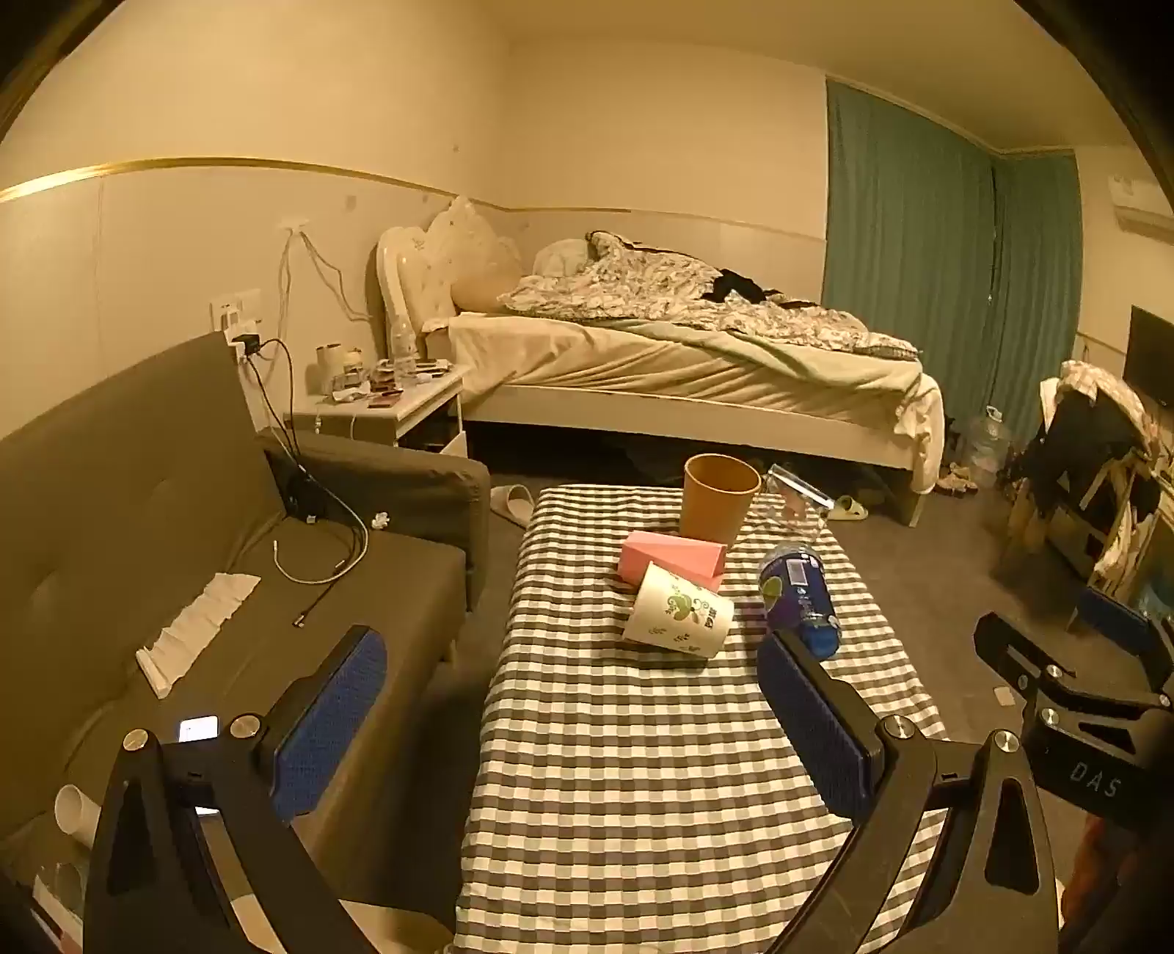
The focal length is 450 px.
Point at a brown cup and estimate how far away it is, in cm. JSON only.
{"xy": [706, 514], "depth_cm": 47.7}
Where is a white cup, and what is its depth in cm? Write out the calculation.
Location: (674, 614)
Edge pixels: (670, 648), (693, 583)
Size in the image = sqrt((693 - 670)**2 + (648 - 583)**2) = 69 px
Real size ~ 5.6 cm
Distance from the camera = focal length * real size / size in the image = 450 * 5.6 / 69 = 36.5 cm
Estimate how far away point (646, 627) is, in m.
0.349
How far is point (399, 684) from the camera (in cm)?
58.3
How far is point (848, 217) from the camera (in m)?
2.094
